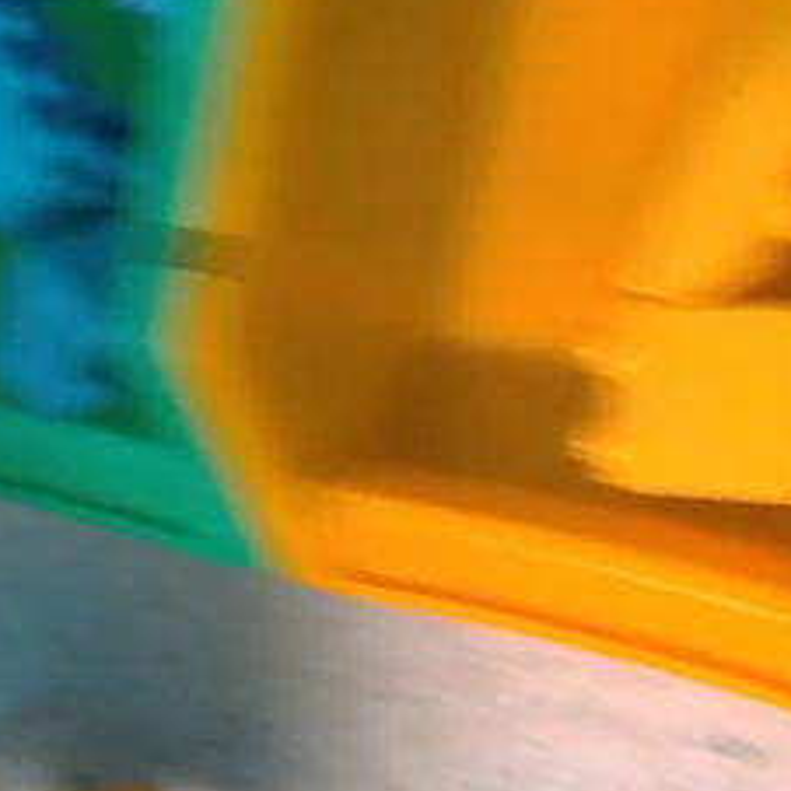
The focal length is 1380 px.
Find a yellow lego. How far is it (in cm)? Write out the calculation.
Pixel: (736, 400)
Endpoints: (714, 499), (731, 311)
Apparent size = sqrt((731 - 714)^2 + (499 - 311)^2) = 189 px
Real size ≈ 3.1 cm
Depth = focal length * real size / apparent size = 1380 * 3.1 / 189 = 22.6 cm
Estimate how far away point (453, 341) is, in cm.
28.1
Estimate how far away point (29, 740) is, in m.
0.330
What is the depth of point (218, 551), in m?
0.271
